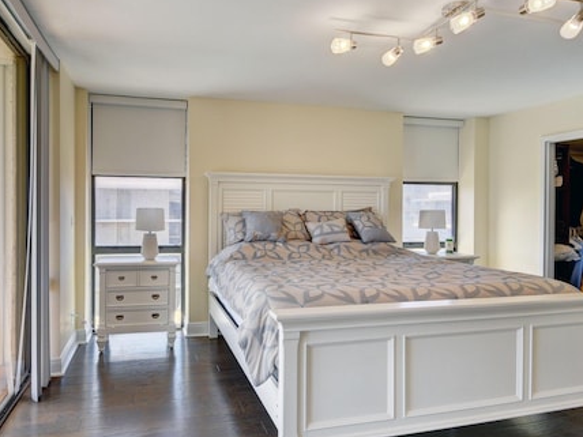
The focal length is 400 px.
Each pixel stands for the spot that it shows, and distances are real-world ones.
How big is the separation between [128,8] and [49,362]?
2348 mm

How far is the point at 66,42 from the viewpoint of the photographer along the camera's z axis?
2.50 meters

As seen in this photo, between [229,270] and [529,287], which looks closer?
[529,287]

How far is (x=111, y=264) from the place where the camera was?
126 inches

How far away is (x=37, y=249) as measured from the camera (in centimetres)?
238

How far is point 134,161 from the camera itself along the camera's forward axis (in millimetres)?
3806

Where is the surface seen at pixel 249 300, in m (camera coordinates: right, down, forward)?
(-0.24, 0.45, 2.20)

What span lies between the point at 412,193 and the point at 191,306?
116 inches

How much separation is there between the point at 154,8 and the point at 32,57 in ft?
2.94

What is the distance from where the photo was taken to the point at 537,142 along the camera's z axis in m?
4.41

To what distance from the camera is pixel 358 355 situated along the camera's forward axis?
74.3 inches

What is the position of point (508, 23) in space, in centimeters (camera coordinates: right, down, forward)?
(128, -116, 244)

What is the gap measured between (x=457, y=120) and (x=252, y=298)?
4.00 meters

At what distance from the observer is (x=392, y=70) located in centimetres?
319

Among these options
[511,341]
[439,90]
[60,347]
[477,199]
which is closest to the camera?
[511,341]

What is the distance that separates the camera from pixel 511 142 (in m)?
4.71

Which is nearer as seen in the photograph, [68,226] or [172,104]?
[68,226]

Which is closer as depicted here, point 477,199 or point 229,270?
point 229,270

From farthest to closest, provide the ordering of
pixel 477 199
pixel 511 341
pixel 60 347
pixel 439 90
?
pixel 477 199 → pixel 439 90 → pixel 60 347 → pixel 511 341

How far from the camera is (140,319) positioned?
3325 millimetres

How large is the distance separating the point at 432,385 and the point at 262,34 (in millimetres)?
2208

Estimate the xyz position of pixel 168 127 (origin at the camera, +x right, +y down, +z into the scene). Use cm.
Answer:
(-126, -93, 390)

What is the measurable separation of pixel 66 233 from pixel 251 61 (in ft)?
6.63
